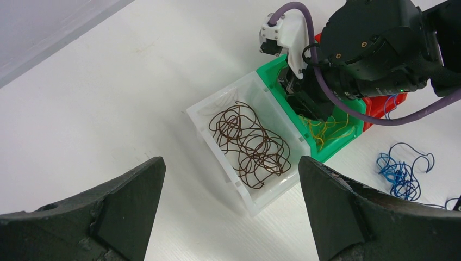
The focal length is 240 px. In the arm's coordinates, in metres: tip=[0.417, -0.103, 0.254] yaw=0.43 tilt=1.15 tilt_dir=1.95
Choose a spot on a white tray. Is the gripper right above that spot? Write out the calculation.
White tray: pixel (248, 91)
Going straight down, the gripper lands at: (217, 182)
Offset right in the image ≈ 0.048 m
Offset up in the image ≈ 0.143 m
Image right, in the arm's axes = (cos(yaw), sin(yaw)) = (cos(0.43), sin(0.43)) = (0.909, 0.417)
Image up, in the arm's axes = (-sin(yaw), cos(yaw)) = (-0.417, 0.909)
Move = offset right × image right + offset up × image up = 0.048 × (0.909, 0.417) + 0.143 × (-0.417, 0.909) = (-0.016, 0.150) m
Goal = tip + move = (0.417, -0.103) + (-0.016, 0.150) = (0.401, 0.047) m
Length of the move = √((-0.016)² + 0.150²) = 0.151 m
Lined up (within 0.02 m)? 0.151 ≥ 0.02, so no
